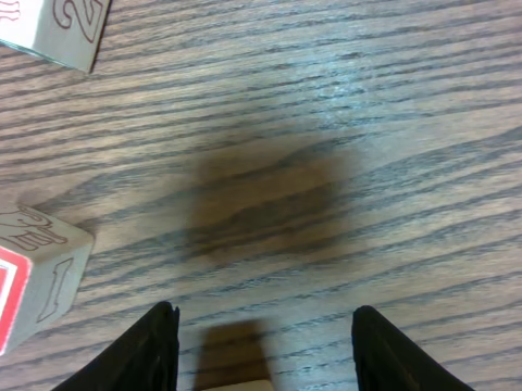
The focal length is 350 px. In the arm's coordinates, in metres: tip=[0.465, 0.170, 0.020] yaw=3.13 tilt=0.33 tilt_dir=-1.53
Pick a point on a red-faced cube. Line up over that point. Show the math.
Red-faced cube: pixel (9, 254)
Spot straight below the gripper: (276, 289)
Gap right in the picture ~ -0.069 m
Gap up in the picture ~ 0.018 m
Picture right, in the arm's axes = (cos(yaw), sin(yaw)) = (cos(3.13), sin(3.13)) = (-1.000, 0.012)
Picture up, in the arm's axes = (-sin(yaw), cos(yaw)) = (-0.012, -1.000)
Move = gap right * picture right + gap up * picture up = -0.069 * (-1.000, 0.012) + 0.018 * (-0.012, -1.000) = (0.069, -0.019) m
Goal = tip + move = (0.465, 0.170) + (0.069, -0.019) = (0.534, 0.151) m
Distance to move = sqrt(0.069**2 + (-0.019)**2) = 0.072 m
Already lined up (within 0.02 m)? 0.072 >= 0.02, so no
